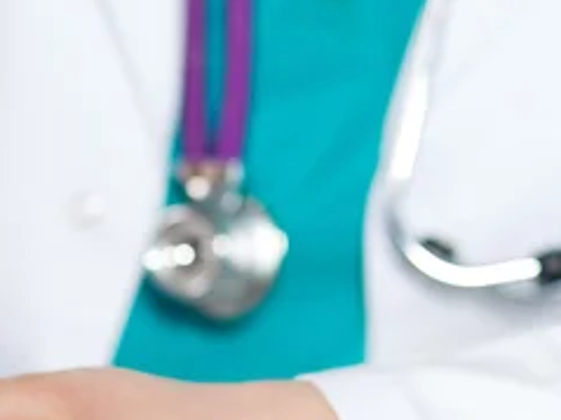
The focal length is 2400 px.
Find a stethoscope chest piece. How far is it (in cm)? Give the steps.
Location: (217, 245)
Endpoints: (210, 163), (219, 320)
Apparent size = sqrt((219 - 210)^2 + (320 - 163)^2) = 157 px
Real size ≈ 5.5 cm
Depth = focal length * real size / apparent size = 2400 * 5.5 / 157 = 84.1 cm
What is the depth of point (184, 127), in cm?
86.1
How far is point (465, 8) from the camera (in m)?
0.838
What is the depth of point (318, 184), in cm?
85.8
